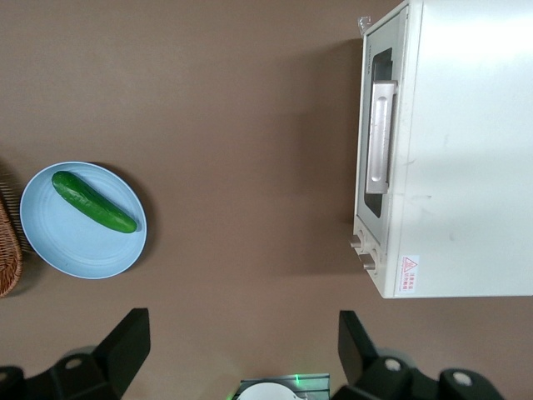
**Question:** Not the length, the width: how wide is the plate at (x=78, y=246)?
[A] 21.7 cm [B] 35.6 cm
**Answer:** A

**Question:** Check which of the silver bar handle at (x=384, y=89) and the plate at (x=78, y=246) is farther from the camera.
[A] the plate [B] the silver bar handle
**Answer:** A

**Question:** Based on this photo, what's the distance between the silver bar handle at (x=384, y=89) and the plate at (x=78, y=246)?
[A] 25.4 cm [B] 89.9 cm [C] 58.9 cm [D] 38.7 cm
**Answer:** C

